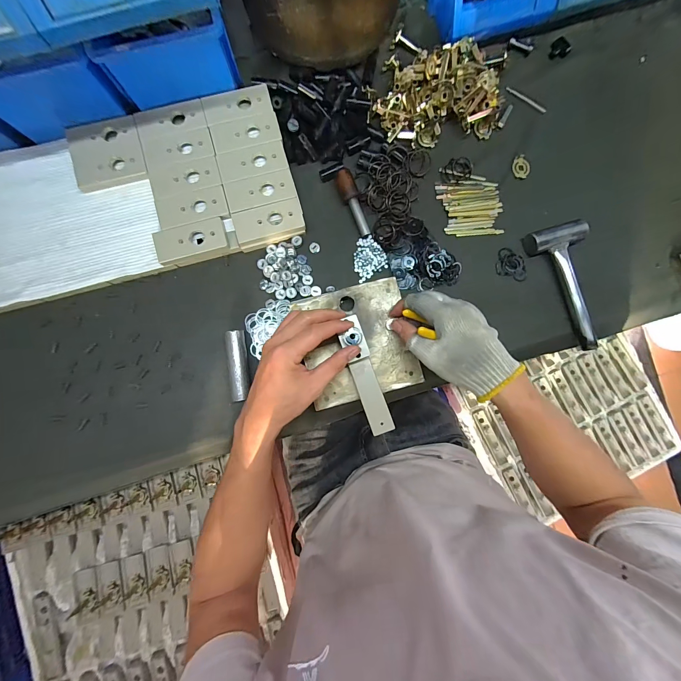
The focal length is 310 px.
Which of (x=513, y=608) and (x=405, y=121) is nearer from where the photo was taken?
(x=513, y=608)

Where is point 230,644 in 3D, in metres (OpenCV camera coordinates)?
(-0.103, 0.285, 0.292)

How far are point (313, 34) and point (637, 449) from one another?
117.3cm

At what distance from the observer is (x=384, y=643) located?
0.23 metres

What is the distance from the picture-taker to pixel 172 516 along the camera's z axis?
64.7 centimetres

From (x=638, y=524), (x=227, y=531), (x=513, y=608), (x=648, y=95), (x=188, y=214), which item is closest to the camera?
(x=513, y=608)

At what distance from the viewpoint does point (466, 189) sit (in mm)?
453

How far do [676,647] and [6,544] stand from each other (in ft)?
3.07

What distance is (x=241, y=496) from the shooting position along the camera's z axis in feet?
1.15

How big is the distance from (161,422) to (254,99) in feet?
1.52

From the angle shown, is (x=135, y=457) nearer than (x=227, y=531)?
No

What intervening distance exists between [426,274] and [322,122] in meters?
0.26

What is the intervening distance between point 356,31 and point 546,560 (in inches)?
24.29

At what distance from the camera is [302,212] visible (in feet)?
1.40

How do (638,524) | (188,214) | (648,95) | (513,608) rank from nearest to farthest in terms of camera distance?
(513,608) < (638,524) < (188,214) < (648,95)

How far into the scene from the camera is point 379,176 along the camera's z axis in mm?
440

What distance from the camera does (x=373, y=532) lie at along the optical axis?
1.242 feet

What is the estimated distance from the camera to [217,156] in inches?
16.92

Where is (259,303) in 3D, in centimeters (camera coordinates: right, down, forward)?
(-11.4, -5.2, 43.8)

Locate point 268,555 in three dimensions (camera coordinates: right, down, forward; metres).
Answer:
(-0.143, 0.429, 0.624)

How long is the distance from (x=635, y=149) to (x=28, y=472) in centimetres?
98.7

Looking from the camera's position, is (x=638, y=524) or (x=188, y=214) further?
(x=188, y=214)

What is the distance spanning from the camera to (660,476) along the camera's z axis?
122.8 centimetres
